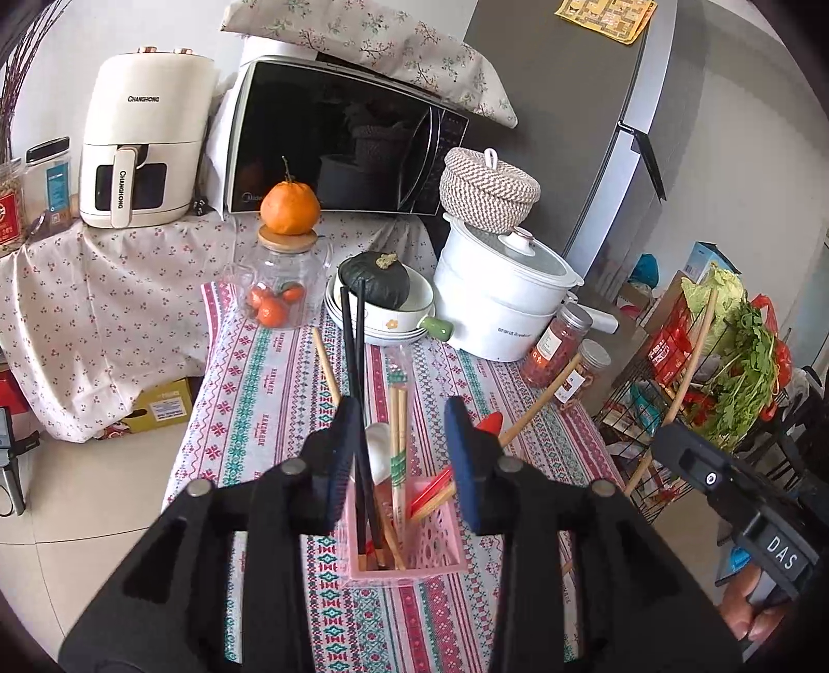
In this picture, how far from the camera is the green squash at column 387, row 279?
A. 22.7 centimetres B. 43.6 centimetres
B. 43.6 centimetres
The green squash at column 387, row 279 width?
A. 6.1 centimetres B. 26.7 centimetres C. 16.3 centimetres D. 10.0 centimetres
D. 10.0 centimetres
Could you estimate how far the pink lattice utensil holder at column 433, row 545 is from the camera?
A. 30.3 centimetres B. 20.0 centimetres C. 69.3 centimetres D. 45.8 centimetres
B. 20.0 centimetres
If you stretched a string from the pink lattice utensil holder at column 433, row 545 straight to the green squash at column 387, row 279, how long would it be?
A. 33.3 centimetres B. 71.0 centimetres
A. 33.3 centimetres
